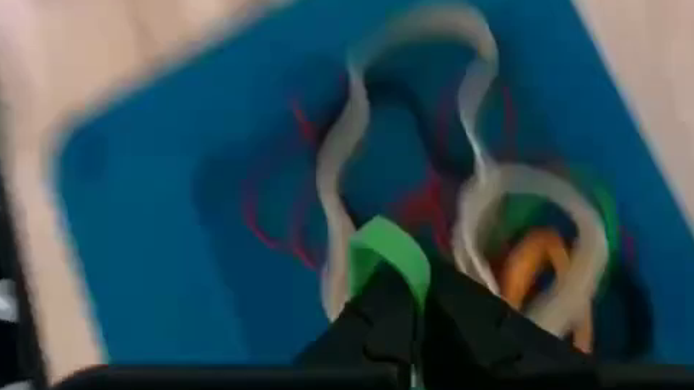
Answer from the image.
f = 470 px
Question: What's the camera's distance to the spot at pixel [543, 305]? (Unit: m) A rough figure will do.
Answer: Around 0.15 m

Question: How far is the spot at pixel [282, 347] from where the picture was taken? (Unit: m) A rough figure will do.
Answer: Around 0.22 m

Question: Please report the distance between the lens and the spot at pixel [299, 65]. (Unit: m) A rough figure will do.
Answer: Around 0.19 m

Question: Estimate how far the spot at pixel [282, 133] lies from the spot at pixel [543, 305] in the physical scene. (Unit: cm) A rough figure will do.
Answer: Around 13 cm

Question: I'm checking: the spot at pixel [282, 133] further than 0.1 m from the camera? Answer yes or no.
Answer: Yes

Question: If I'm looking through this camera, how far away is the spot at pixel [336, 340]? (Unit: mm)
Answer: Around 64 mm

